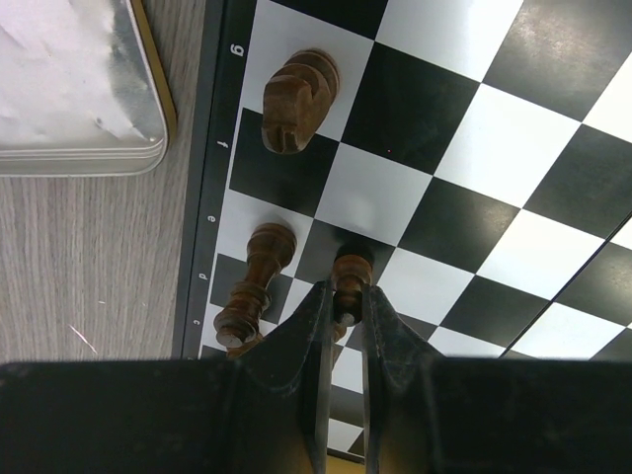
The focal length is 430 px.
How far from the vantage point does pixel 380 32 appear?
113 millimetres

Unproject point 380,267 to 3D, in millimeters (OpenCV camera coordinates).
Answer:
(25, 12, 162)

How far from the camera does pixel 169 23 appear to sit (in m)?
0.139

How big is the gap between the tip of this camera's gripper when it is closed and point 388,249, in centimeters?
2.3

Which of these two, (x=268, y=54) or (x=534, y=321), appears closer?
(x=268, y=54)

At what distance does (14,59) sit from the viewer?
15.6 cm

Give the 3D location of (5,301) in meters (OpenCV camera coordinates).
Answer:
(-0.172, 0.036, 0.252)

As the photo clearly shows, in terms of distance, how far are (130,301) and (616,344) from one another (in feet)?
0.750

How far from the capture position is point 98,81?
0.155 meters

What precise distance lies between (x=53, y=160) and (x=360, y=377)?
16.4cm

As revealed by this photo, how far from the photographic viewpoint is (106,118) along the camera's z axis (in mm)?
164

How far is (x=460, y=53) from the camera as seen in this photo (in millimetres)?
112

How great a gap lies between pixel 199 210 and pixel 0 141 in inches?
3.50

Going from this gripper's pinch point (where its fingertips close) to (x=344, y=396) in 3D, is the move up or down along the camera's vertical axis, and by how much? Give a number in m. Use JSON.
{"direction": "down", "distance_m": 0.064}

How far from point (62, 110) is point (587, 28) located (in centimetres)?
17.4

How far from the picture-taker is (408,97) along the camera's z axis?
121 mm

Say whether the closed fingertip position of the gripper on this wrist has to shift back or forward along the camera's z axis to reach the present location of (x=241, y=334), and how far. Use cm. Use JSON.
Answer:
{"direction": "back", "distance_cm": 2.1}

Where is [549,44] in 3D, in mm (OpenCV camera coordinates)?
(61, -50, 106)

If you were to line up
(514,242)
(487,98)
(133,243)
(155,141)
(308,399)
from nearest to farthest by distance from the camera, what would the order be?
(308,399), (487,98), (514,242), (155,141), (133,243)

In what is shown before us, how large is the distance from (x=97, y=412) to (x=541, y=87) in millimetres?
124

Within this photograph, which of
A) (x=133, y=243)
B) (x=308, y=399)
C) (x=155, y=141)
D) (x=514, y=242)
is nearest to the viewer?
(x=308, y=399)

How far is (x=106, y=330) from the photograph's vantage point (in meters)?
0.251

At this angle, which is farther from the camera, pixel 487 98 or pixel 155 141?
pixel 155 141

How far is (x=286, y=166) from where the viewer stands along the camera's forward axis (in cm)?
14.3

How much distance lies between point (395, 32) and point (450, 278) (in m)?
0.090

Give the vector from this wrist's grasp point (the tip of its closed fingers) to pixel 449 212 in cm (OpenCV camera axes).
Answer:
(3.6, -2.7, -0.8)

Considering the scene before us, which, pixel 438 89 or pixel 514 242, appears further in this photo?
pixel 514 242
